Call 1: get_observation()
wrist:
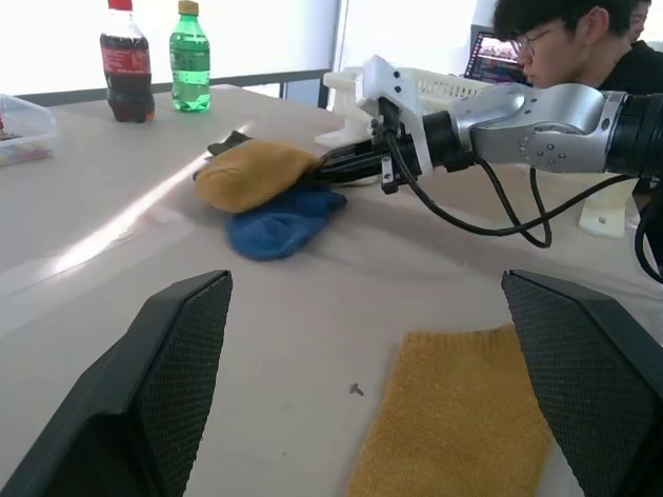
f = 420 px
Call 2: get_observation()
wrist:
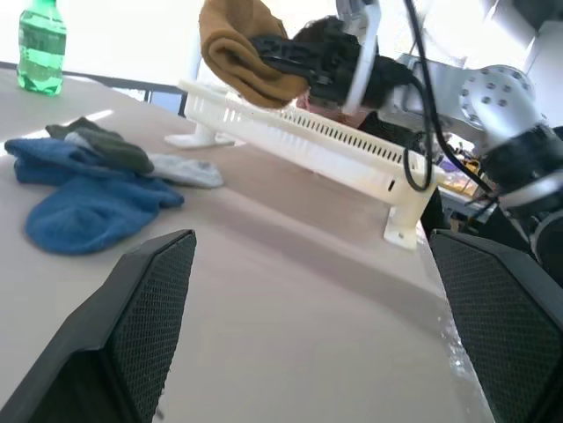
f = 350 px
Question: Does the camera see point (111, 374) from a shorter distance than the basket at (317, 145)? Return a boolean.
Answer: True

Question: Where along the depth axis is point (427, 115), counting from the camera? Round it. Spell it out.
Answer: Twelve inches

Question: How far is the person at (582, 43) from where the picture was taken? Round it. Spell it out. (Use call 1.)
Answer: Twenty-nine inches

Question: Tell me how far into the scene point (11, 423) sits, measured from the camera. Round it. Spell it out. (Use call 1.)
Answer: Seven inches

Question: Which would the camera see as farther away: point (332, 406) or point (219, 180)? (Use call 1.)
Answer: Point (219, 180)

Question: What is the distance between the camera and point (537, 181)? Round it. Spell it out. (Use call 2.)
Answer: Eleven inches

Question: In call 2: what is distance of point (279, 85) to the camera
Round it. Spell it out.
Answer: Eleven inches

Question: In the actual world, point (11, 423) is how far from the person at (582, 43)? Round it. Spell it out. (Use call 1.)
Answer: Thirty-six inches

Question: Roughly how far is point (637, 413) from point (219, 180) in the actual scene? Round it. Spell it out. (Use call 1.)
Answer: Fourteen inches

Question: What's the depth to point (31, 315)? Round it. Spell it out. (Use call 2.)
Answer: Seven inches

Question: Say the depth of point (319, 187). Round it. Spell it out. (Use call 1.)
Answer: Seventeen inches

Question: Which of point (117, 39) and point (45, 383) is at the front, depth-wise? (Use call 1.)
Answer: Point (45, 383)

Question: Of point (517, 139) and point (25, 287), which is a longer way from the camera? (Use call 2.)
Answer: Point (517, 139)

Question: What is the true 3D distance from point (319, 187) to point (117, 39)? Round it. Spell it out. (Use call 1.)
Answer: Fourteen inches

